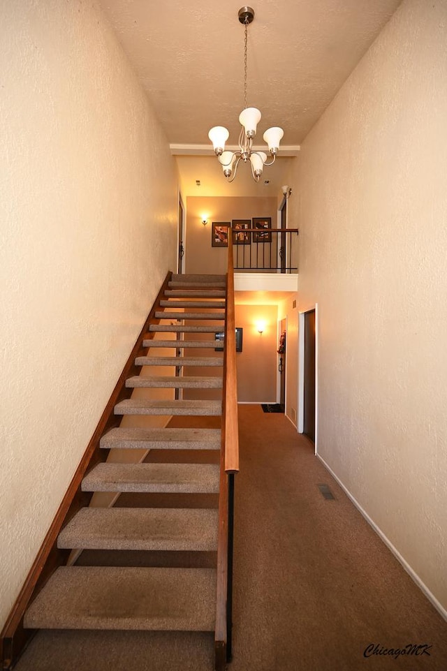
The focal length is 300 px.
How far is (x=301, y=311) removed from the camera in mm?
4441

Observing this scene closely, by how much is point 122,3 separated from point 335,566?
4.22 metres

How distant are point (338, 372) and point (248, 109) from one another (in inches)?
95.3

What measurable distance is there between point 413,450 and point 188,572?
5.01 feet

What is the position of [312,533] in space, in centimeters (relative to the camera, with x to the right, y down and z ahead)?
(67, 150, 224)

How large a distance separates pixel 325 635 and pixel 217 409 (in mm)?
1436

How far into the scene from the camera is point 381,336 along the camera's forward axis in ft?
7.34

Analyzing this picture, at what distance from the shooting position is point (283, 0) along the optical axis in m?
2.15

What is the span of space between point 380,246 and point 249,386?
4865mm

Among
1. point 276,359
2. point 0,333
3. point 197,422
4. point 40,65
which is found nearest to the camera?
point 0,333

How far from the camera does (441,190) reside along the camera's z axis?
168cm

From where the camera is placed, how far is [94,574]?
163 centimetres

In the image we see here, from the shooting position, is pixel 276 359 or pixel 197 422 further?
pixel 276 359

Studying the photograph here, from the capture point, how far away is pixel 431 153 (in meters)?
1.75

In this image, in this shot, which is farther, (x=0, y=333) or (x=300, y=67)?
(x=300, y=67)

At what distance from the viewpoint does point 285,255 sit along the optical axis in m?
6.08

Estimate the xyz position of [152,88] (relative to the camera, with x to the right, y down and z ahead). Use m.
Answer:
(-0.75, -2.60, 3.12)

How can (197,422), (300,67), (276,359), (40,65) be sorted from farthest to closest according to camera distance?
(276,359), (197,422), (300,67), (40,65)

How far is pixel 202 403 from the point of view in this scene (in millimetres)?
2561

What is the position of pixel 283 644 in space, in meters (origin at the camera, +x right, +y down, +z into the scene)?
(0.29, 1.50, 1.44)

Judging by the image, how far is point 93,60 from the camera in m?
2.06

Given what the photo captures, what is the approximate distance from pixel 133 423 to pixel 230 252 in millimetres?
2387

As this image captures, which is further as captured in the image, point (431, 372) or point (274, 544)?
point (274, 544)
